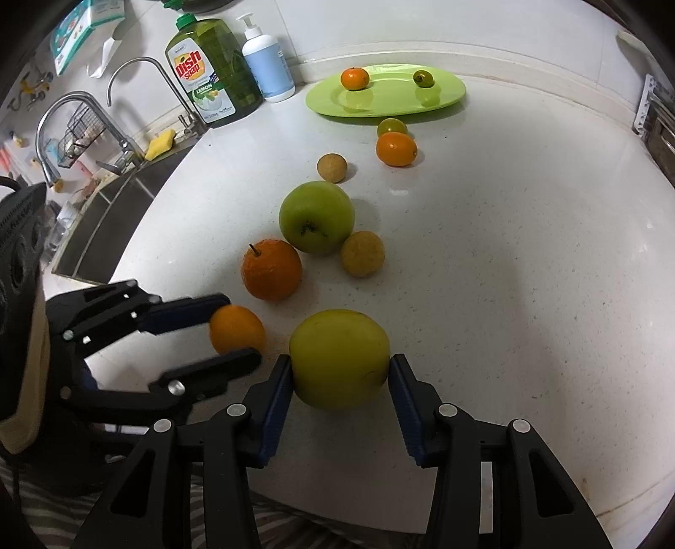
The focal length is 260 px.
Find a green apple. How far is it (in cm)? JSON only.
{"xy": [317, 216], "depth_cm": 15.0}
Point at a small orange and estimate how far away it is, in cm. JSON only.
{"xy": [397, 149], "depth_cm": 19.1}
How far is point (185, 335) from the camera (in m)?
0.184
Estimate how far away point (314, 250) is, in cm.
16.6
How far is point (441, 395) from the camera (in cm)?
12.6
